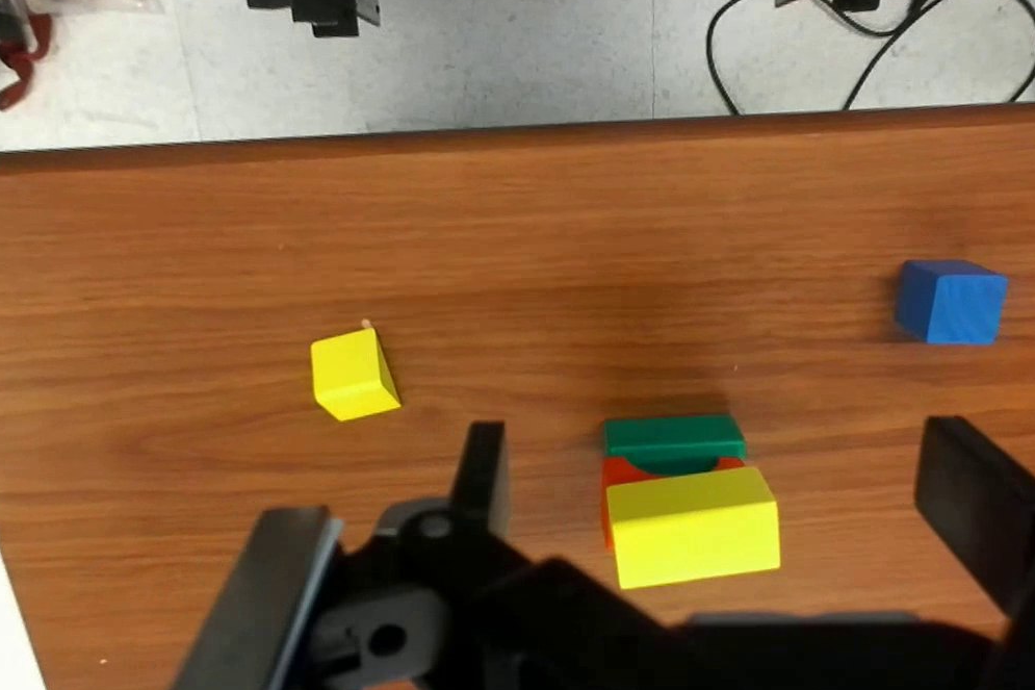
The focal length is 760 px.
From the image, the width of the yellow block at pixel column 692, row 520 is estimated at 38 mm.
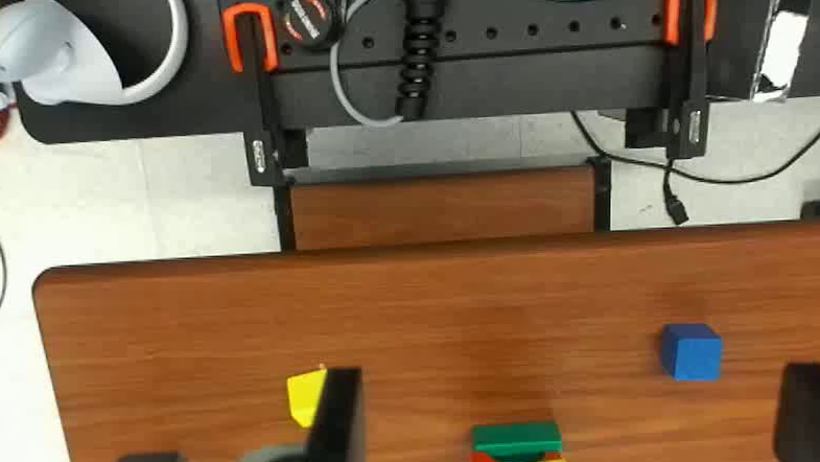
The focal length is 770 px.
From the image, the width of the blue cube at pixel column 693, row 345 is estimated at 39 mm.
